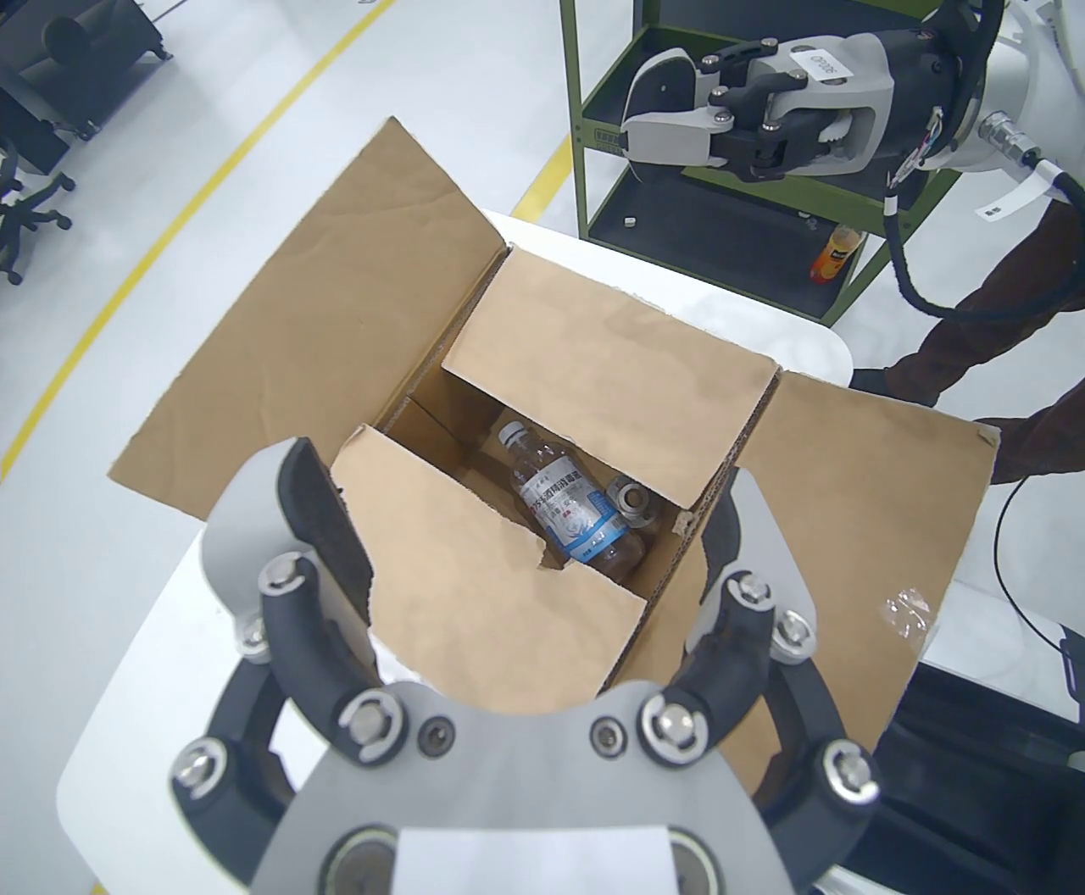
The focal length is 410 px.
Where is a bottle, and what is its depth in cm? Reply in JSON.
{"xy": [581, 523], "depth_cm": 35.7}
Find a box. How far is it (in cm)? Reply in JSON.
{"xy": [393, 330], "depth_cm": 31.1}
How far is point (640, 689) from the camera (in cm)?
6.3
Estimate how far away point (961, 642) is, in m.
0.542
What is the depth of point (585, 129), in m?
0.810
